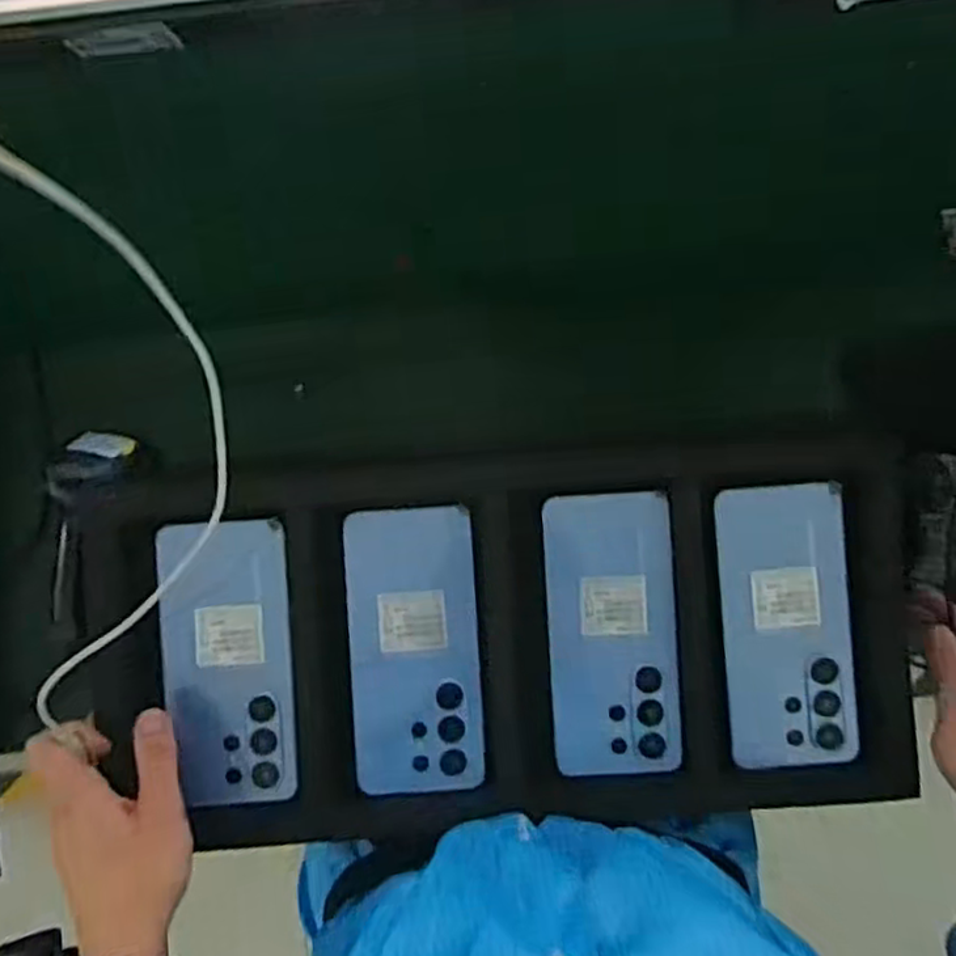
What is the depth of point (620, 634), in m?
0.519
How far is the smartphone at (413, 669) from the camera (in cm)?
51.8
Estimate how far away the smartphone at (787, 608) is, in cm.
51.7
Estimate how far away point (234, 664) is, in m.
0.517
